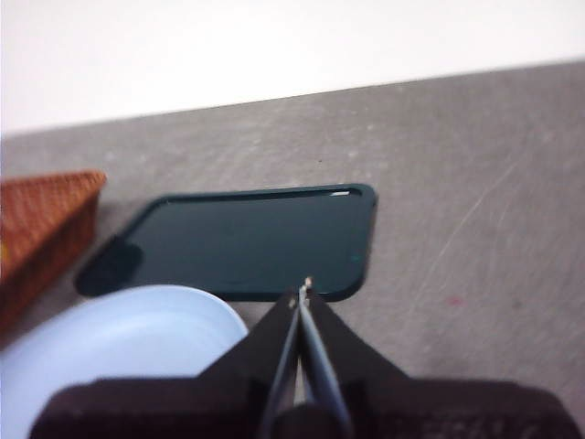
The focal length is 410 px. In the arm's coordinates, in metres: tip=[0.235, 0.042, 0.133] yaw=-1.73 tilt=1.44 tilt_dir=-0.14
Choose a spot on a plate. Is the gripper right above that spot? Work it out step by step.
Plate: pixel (120, 337)
Spot straight below the gripper: below the image
Error right in the image ≈ -0.159 m
Error up in the image ≈ 0.135 m
Image right, in the arm's axes = (cos(yaw), sin(yaw)) = (cos(-1.73), sin(-1.73)) = (-0.159, -0.987)
Image up, in the arm's axes = (-sin(yaw), cos(yaw)) = (0.987, -0.159)
Move = error right × image right + error up × image up = -0.159 × (-0.159, -0.987) + 0.135 × (0.987, -0.159) = (0.159, 0.135) m
Target = tip + move = (0.235, 0.042) + (0.159, 0.135) = (0.394, 0.177) m
Length of the move = √(0.159² + 0.135²) = 0.209 m
Lined up (within 0.02 m)? 0.209 ≥ 0.02, so no
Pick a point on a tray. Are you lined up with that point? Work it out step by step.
Tray: pixel (246, 240)
Spot straight below the gripper: below the image
Error right in the image ≈ -0.070 m
Error up in the image ≈ 0.228 m
Image right, in the arm's axes = (cos(yaw), sin(yaw)) = (cos(-1.73), sin(-1.73)) = (-0.159, -0.987)
Image up, in the arm's axes = (-sin(yaw), cos(yaw)) = (0.987, -0.159)
Move = error right × image right + error up × image up = -0.070 × (-0.159, -0.987) + 0.228 × (0.987, -0.159) = (0.236, 0.033) m
Target = tip + move = (0.235, 0.042) + (0.236, 0.033) = (0.471, 0.075) m
Length of the move = √(0.236² + 0.033²) = 0.238 m
Lined up (within 0.02 m)? 0.238 ≥ 0.02, so no
